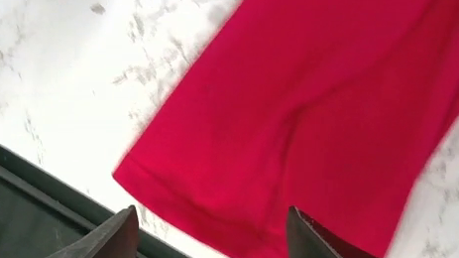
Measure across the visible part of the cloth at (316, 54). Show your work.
Real size: about 14.6 cm
Endpoints: (238, 8), (445, 131)
Size in the image = sqrt((445 - 238)^2 + (131 - 8)^2) = 241 px
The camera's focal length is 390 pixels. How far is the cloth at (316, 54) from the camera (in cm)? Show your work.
Distance from the camera = focal length * real size / size in the image = 390 * 14.6 / 241 = 23.6 cm
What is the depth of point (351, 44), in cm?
23.2
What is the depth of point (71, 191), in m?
0.32
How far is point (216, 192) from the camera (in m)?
0.27
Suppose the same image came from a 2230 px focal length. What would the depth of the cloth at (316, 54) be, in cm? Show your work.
Distance from the camera = focal length * real size / size in the image = 2230 * 14.6 / 241 = 135.1 cm
